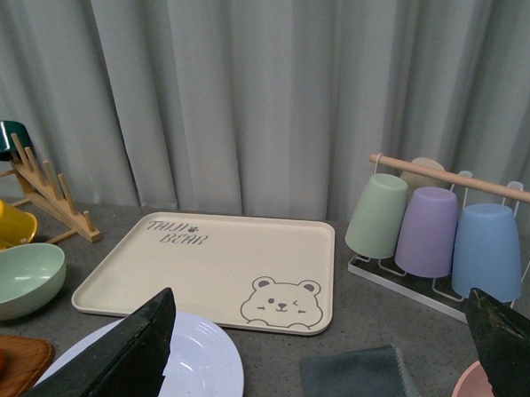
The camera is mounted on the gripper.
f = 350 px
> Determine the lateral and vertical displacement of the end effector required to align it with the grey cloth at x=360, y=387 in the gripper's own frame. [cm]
right 7.6 / down 28.8
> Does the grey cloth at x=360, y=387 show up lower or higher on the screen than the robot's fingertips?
lower
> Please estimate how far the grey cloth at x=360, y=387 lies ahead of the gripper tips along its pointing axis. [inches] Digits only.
6.6
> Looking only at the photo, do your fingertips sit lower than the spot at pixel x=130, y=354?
no
